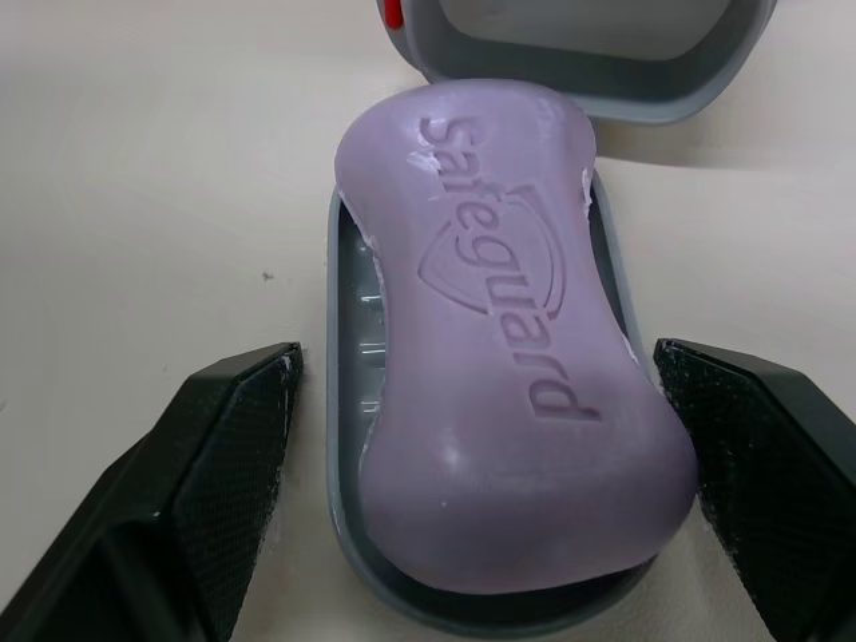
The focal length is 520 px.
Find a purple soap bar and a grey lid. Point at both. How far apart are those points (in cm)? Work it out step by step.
Purple soap bar: pixel (530, 464), depth ≈ 6.8 cm
Grey lid: pixel (656, 92), depth ≈ 11.1 cm
Gap across the image ≈ 7.7 cm
Depth gap = 11.1 - 6.8 = 4.3 cm
Distance = √(gap across the image² + depth gap²) = √(7.7² + 4.3²) = 8.8 cm
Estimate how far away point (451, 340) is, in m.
0.077
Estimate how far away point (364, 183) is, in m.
0.094
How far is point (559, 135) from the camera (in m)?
0.096
